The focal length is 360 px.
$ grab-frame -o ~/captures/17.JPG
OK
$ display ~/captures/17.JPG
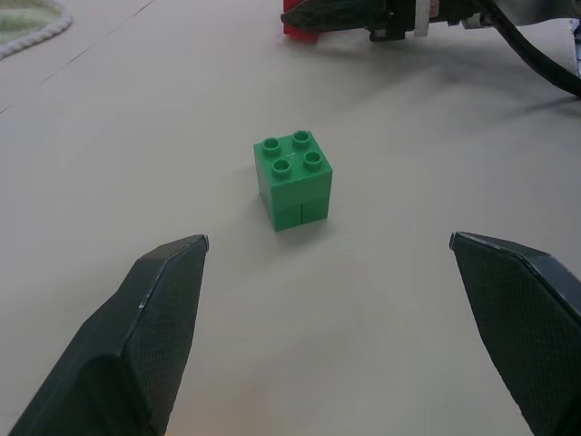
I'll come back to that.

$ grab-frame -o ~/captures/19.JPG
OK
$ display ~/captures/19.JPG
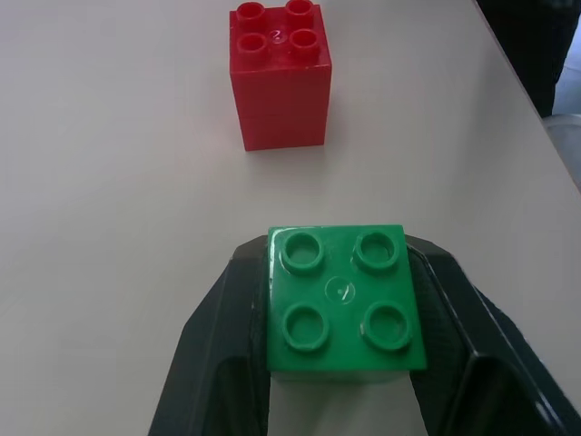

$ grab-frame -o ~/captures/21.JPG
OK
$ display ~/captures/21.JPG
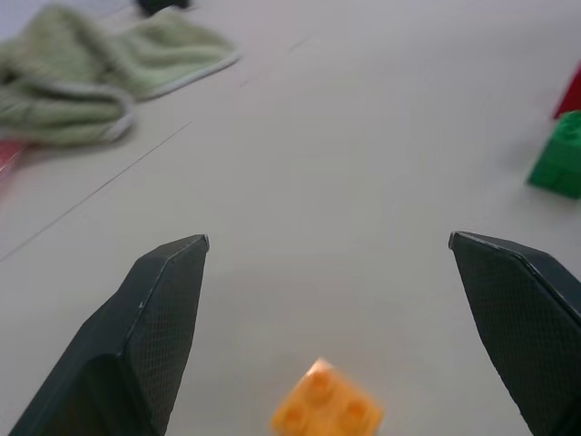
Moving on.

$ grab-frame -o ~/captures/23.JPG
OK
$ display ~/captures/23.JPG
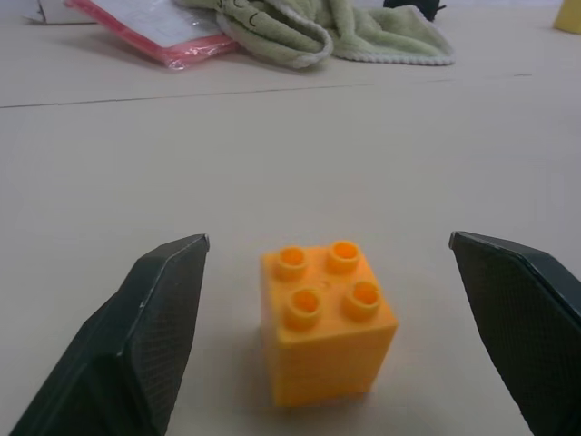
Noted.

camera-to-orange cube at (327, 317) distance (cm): 8.9
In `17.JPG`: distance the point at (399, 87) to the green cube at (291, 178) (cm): 14.8
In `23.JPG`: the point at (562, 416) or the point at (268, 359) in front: point at (562, 416)
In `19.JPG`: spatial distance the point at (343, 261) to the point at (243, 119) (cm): 7.3
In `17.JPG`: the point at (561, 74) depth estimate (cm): 24.8
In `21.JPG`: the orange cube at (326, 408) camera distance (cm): 12.3
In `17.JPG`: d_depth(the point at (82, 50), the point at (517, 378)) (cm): 24.2
